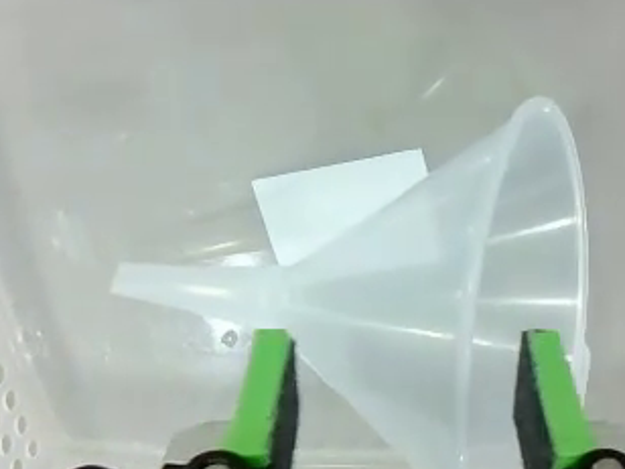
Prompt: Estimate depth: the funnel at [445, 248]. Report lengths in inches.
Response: 8.3 in

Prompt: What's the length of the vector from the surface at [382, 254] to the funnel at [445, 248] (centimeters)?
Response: 1.9 cm

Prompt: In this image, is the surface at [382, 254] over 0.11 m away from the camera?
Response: yes

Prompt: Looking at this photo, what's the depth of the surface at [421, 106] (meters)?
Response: 0.196 m

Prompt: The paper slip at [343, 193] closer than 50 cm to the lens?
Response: yes

